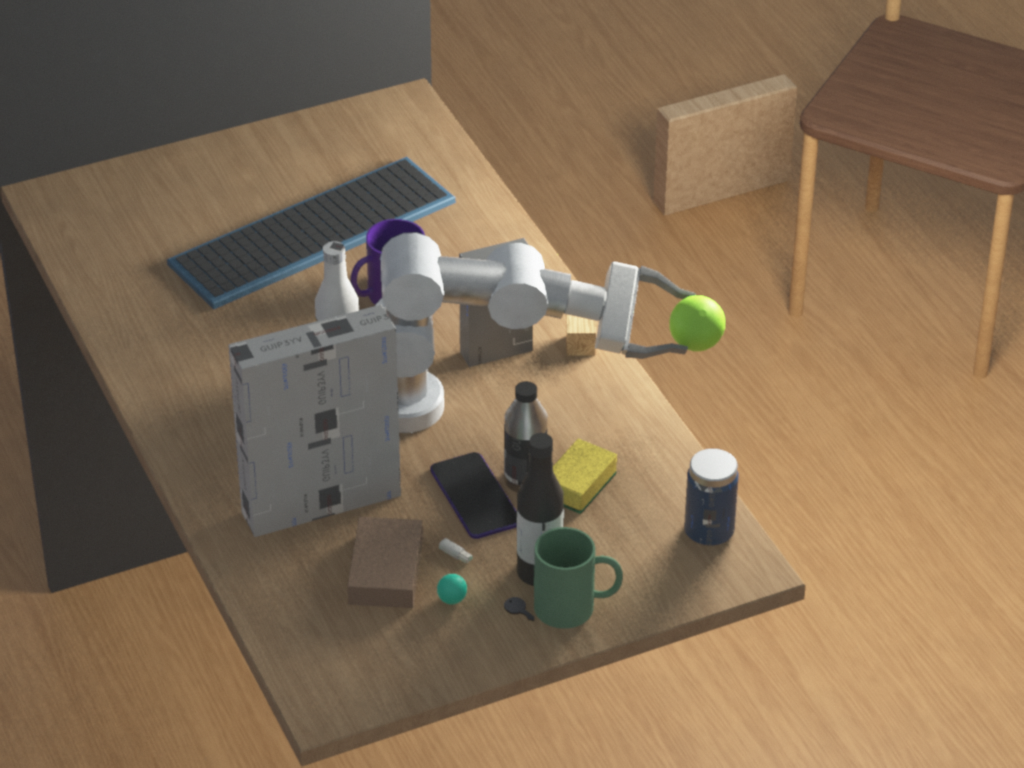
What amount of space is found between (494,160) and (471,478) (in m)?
2.114

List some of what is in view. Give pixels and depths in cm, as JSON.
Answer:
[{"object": "key", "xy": [517, 607], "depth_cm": 376.6}, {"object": "bottle", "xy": [519, 431], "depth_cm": 386.3}]

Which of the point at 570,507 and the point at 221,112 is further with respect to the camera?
the point at 221,112

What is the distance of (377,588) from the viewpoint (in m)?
3.750

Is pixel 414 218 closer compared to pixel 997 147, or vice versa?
pixel 414 218

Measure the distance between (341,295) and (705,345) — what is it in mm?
506

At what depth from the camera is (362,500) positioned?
12.815 ft

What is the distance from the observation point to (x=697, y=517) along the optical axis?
3827 mm

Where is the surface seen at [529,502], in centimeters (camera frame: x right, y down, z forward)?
(2.2, 15.2, 371.0)

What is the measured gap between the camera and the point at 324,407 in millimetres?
3772

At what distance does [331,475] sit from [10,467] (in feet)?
5.129

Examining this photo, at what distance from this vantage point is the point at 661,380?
214.72 inches

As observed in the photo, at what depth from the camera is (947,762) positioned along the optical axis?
4736 millimetres

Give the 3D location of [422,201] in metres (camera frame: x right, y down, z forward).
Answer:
(-0.136, -0.277, 4.399)

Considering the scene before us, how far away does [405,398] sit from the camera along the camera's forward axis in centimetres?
401.1

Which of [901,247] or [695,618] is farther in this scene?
[901,247]

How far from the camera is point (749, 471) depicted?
526.4 cm

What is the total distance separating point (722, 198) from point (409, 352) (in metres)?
2.040
